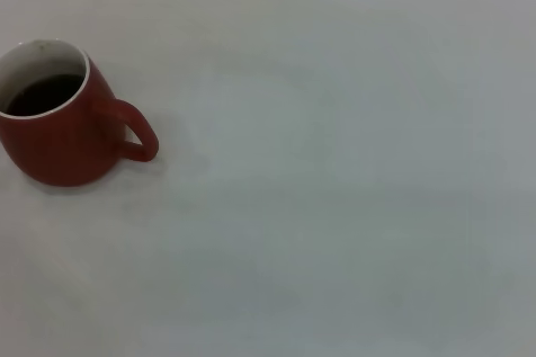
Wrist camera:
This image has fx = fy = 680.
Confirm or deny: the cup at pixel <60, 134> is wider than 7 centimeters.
Yes
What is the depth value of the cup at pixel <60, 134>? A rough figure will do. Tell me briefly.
The camera is separated from the cup at pixel <60, 134> by 51 centimeters.
